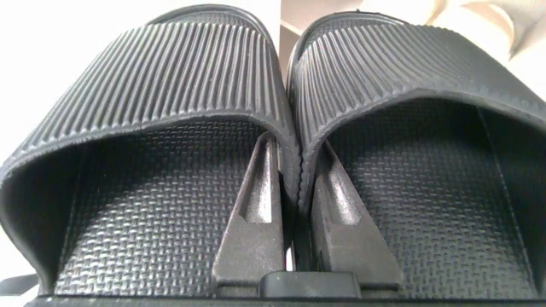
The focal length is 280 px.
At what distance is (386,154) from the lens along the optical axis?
158 millimetres

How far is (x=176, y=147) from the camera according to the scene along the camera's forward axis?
0.154 meters

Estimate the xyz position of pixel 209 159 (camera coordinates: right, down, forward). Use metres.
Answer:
(-0.034, 0.003, 0.152)

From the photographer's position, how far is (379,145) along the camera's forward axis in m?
0.160

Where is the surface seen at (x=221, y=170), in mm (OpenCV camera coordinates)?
(-27, 9, 147)

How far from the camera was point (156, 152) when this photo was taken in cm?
15.1

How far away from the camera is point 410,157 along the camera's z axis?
0.157 meters

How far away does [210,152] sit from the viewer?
15.4cm

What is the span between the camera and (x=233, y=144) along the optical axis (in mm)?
154

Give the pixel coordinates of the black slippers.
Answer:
(171, 111)

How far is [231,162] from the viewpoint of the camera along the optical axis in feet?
0.489
